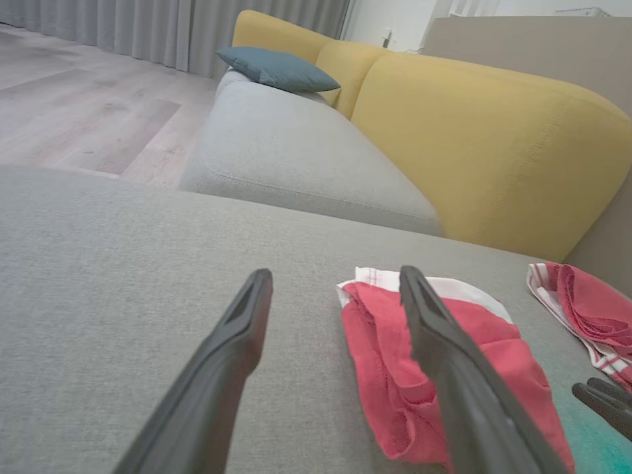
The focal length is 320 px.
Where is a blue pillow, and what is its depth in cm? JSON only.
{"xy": [275, 68], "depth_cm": 150.9}
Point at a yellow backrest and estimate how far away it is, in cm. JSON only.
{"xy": [511, 144], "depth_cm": 65.3}
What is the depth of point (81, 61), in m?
2.303
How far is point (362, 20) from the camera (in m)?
2.662
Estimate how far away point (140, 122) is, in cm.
161.2
